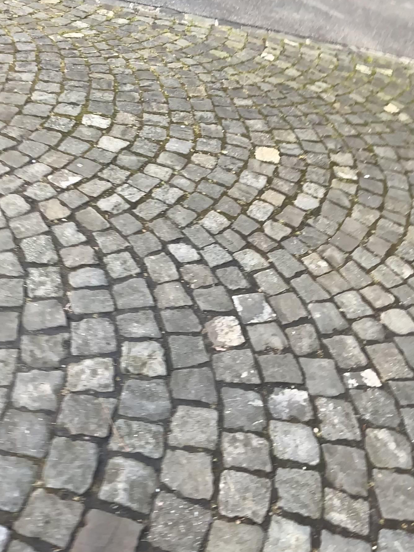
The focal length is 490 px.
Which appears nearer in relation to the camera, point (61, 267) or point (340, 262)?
point (61, 267)

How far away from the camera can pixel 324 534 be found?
928 mm

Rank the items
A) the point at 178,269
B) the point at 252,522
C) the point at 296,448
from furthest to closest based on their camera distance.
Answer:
1. the point at 178,269
2. the point at 296,448
3. the point at 252,522

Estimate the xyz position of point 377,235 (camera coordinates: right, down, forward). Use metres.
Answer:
(0.58, -0.14, 1.68)

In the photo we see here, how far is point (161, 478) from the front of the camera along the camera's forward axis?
3.11 feet

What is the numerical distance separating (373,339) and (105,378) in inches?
28.2

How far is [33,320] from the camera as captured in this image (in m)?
1.16

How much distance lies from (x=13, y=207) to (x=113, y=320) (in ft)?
1.63

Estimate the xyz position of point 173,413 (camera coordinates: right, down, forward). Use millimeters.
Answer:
(-72, 294, 1055)

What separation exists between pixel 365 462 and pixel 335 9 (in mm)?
3415

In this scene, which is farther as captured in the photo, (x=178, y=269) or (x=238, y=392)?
(x=178, y=269)

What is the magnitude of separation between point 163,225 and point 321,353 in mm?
601

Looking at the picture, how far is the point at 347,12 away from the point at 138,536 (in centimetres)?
376

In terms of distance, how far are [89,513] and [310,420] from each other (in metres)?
0.51

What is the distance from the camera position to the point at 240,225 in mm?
1576

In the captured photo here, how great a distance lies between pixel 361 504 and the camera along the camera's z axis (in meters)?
0.98

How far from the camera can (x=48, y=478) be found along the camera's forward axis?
90 centimetres

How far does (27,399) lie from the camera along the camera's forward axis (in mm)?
1018

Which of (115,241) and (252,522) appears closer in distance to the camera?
(252,522)

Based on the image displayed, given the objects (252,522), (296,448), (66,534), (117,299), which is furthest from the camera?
(117,299)

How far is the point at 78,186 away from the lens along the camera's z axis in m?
1.54

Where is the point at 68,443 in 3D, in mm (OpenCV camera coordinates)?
(-270, 328, 962)

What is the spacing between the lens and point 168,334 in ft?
3.96
